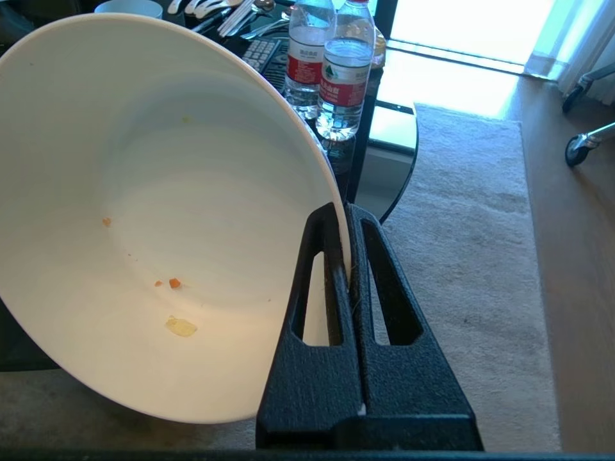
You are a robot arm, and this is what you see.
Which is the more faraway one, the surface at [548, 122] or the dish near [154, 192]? The surface at [548, 122] is further away.
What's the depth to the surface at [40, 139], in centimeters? It's 14.0 centimeters away.
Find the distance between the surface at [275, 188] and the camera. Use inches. Close to 6.3 inches.
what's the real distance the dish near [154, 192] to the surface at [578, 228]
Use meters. About 1.333 meters.
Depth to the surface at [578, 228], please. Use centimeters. It's roughly 119.5 centimeters from the lens.
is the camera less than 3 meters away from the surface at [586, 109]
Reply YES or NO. YES
